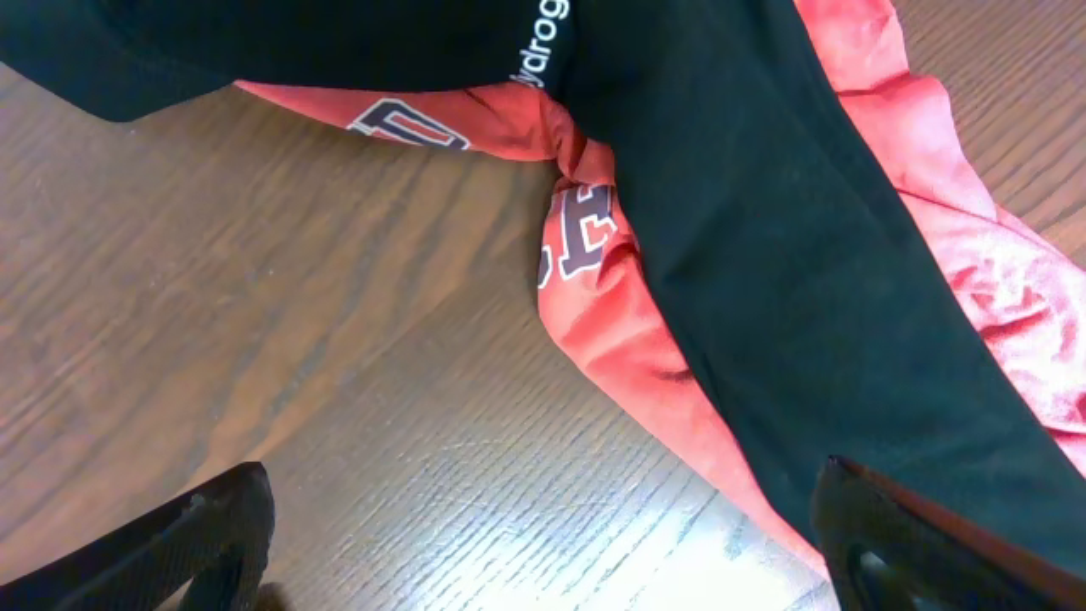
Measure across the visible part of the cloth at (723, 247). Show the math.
Actual size ≈ 21.1 cm
Endpoints: (603, 389), (902, 37)
Size in the image = √((902 - 603)² + (389 - 37)²) = 462 px
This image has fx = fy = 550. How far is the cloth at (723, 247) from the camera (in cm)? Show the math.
Distance from the camera = focal length · actual size / size in the image = 550 · 21.1 / 462 = 25.1 cm
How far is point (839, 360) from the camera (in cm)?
23.2
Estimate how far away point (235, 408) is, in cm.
24.6
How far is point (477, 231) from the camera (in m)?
0.252
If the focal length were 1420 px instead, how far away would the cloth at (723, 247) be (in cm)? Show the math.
Distance from the camera = focal length · actual size / size in the image = 1420 · 21.1 / 462 = 64.9 cm
